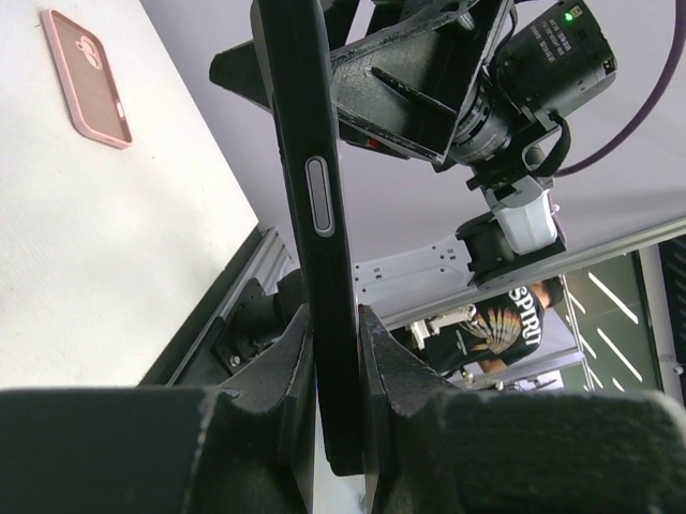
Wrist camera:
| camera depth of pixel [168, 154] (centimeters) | 59.3 |
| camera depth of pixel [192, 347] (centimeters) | 49.5 |
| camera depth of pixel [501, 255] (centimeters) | 55.6 |
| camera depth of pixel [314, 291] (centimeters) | 10.7 |
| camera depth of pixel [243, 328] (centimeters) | 59.3 |
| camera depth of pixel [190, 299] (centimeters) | 52.4 |
